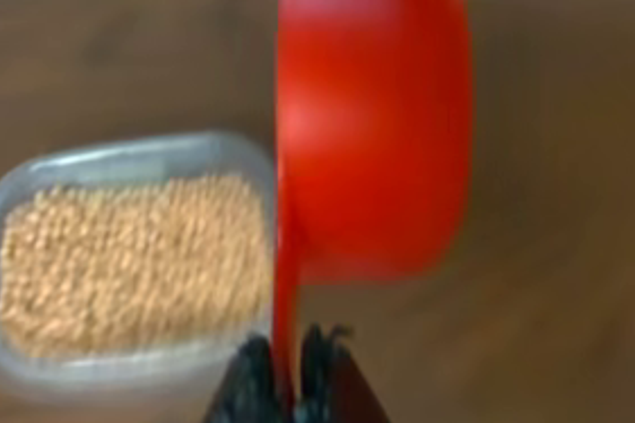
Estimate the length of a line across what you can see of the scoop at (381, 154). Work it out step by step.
Real span: about 2.8 cm
Endpoints: (275, 153), (467, 155)
Span in the image = sqrt((467 - 275)^2 + (155 - 153)^2) = 192 px
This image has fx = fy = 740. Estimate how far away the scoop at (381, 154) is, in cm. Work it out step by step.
Distance = focal length * real span / span in the image = 740 * 2.8 / 192 = 10.8 cm
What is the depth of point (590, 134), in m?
0.465
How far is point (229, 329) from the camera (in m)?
0.376
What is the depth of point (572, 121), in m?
0.470
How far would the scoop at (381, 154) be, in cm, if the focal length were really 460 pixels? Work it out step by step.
Distance = focal length * real span / span in the image = 460 * 2.8 / 192 = 6.7 cm
